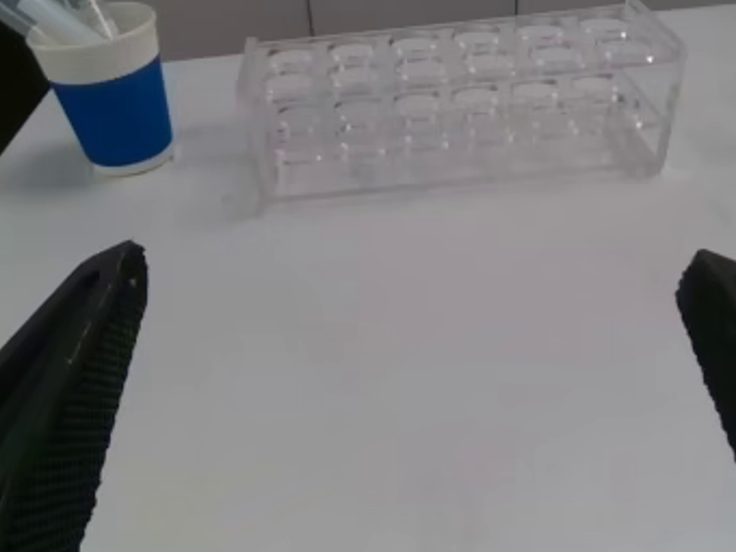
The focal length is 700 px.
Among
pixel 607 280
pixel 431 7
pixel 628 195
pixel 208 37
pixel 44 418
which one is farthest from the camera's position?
pixel 431 7

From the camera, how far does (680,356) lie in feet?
0.99

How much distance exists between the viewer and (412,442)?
279mm

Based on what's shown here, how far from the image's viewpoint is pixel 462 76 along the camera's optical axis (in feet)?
1.25

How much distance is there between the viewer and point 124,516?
0.860ft

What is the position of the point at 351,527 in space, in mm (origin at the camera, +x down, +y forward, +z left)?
(91, 251, 6)

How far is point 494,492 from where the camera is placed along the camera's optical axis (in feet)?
0.85

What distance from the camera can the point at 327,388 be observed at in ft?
1.00

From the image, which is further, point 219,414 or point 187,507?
point 219,414

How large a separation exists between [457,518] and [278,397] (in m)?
0.09

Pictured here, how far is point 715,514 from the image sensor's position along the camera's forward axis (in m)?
0.24

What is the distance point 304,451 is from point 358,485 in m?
0.03

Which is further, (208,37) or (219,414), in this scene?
(208,37)

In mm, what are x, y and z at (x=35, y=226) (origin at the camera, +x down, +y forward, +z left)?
(-31, 426, 205)

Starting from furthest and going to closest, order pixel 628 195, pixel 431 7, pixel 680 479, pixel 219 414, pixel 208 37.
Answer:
1. pixel 431 7
2. pixel 208 37
3. pixel 628 195
4. pixel 219 414
5. pixel 680 479

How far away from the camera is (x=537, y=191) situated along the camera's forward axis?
407mm

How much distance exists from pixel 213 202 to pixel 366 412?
0.640 ft

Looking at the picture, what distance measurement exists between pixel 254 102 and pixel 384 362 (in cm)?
16.5

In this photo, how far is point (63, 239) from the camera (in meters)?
0.41

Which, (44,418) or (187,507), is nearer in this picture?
(44,418)

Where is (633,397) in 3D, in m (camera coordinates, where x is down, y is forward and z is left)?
(0.050, 0.287, -0.108)

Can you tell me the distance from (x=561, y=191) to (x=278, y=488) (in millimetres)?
239

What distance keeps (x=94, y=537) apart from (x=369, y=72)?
0.27 meters
